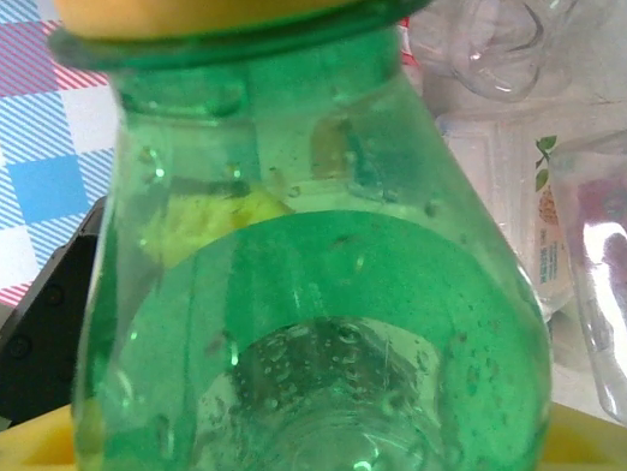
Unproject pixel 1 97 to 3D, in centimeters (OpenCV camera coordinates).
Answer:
(-40.1, -17.7, 59.1)

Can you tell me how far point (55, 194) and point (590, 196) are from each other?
2.188 feet

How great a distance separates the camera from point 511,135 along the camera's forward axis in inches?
8.46

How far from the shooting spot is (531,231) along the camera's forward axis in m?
0.224

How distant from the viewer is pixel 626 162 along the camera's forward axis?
0.167 metres

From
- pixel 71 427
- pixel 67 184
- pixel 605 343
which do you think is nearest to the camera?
pixel 71 427

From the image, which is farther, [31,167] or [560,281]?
[31,167]

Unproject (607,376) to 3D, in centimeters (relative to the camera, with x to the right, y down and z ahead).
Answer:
(12.4, 5.9, 20.1)

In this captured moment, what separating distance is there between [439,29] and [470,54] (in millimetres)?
23

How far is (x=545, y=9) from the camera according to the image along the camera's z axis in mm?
195

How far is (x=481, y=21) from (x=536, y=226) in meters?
0.098

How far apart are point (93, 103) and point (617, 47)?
2.053 ft

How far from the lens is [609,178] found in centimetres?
17.4

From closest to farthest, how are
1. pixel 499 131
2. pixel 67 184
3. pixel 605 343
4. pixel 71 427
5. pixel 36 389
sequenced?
pixel 71 427, pixel 36 389, pixel 605 343, pixel 499 131, pixel 67 184

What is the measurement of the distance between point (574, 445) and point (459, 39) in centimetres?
19.8

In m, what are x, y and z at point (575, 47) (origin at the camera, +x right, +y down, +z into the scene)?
(0.127, -0.091, 0.226)

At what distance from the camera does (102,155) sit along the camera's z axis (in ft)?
2.189

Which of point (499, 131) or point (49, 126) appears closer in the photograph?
point (499, 131)

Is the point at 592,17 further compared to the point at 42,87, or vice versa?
the point at 42,87

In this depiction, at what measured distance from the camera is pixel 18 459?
6.2cm

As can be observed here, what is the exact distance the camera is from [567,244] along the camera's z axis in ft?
0.680

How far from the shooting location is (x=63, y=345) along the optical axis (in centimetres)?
14.2

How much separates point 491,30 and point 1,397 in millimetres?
227
